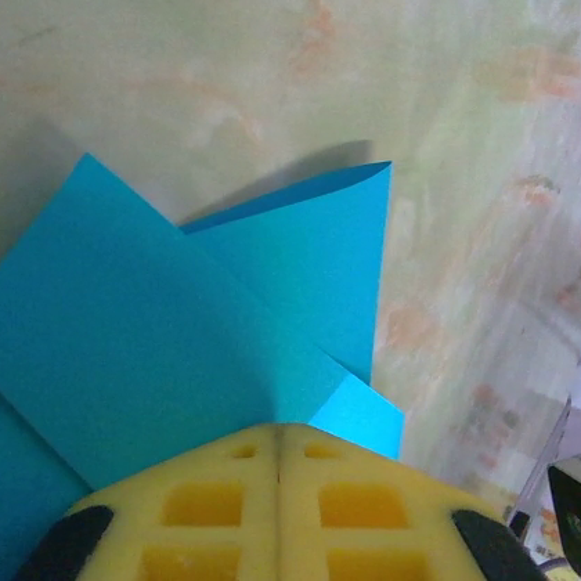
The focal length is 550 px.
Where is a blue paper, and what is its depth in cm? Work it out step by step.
Location: (126, 345)
Endpoints: (89, 484), (250, 293)
Size in the image = √((250 - 89)² + (484 - 293)²) = 250 px
True size ≈ 3.0 cm
Distance = focal length · true size / size in the image = 550 · 3.0 / 250 = 6.6 cm
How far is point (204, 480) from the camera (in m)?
0.072
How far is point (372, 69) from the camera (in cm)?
9.8
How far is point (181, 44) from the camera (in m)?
0.063
